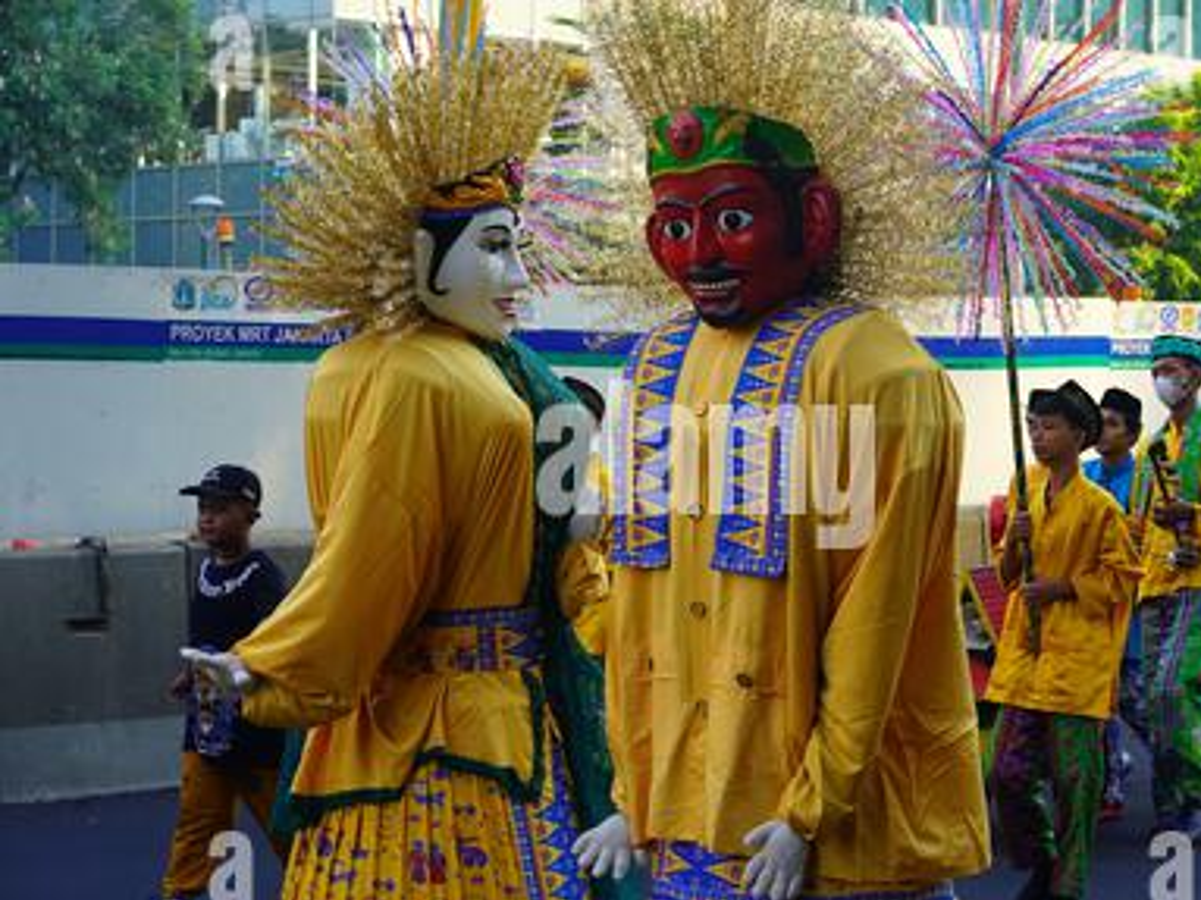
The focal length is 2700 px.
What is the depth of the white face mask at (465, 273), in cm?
654.3
